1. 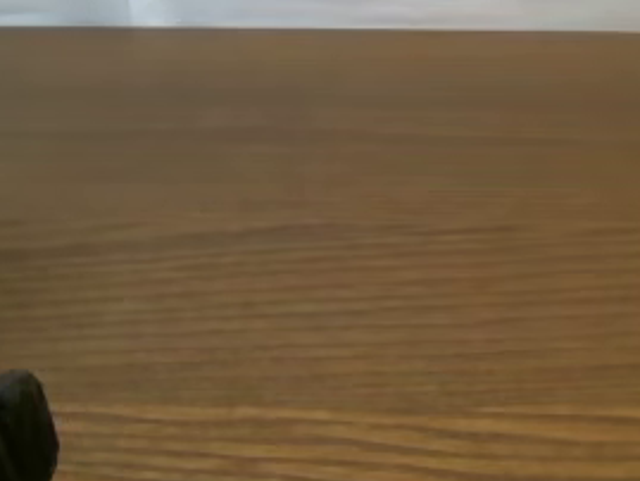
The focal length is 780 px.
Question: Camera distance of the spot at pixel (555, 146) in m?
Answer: 0.470 meters

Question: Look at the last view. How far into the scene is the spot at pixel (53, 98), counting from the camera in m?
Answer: 0.555 meters

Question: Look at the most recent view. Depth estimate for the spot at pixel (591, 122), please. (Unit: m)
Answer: 0.489 meters

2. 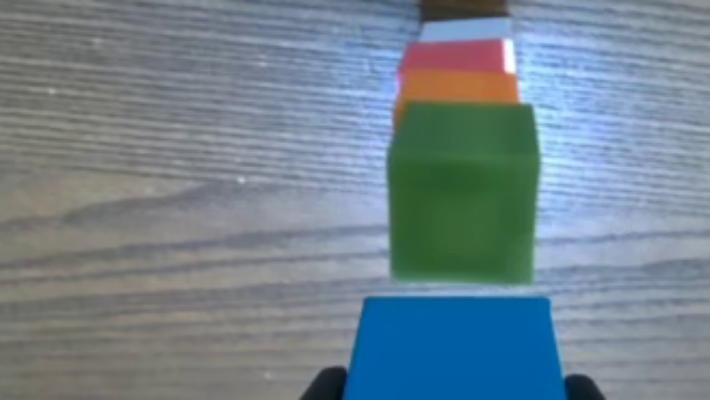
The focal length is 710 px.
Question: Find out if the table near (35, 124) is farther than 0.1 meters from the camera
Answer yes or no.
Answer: yes

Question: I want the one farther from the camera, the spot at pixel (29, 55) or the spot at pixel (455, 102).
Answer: the spot at pixel (29, 55)

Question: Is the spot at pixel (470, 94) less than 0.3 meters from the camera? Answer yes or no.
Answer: yes

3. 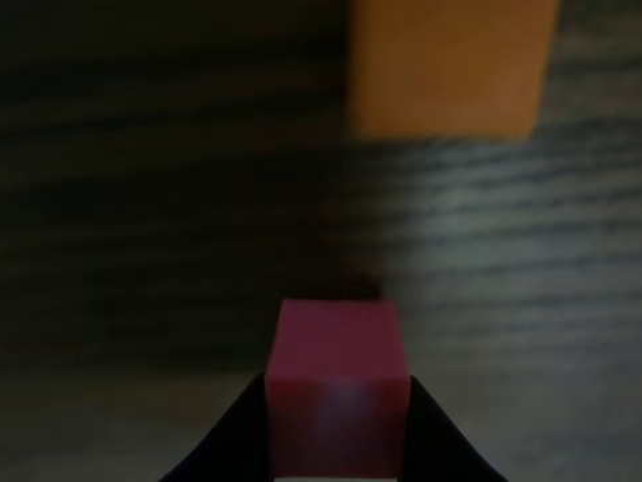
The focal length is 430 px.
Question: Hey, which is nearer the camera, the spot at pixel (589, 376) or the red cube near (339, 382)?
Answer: the red cube near (339, 382)

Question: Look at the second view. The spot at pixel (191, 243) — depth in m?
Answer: 0.260 meters

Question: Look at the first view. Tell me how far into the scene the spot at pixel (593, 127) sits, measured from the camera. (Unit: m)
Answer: 0.486 meters

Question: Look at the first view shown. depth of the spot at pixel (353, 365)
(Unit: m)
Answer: 0.341 meters

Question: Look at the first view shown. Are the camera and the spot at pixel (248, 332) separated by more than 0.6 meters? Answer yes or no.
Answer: no

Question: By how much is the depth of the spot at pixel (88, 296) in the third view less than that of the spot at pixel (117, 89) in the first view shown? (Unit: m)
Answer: 0.461 meters

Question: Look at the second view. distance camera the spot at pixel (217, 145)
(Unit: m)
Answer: 0.241 meters

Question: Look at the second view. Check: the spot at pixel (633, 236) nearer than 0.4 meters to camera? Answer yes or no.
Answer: yes

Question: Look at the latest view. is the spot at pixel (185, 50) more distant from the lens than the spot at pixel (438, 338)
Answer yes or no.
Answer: no

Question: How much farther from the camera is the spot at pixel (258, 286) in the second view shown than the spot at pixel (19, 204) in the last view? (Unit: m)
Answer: 0.171 meters

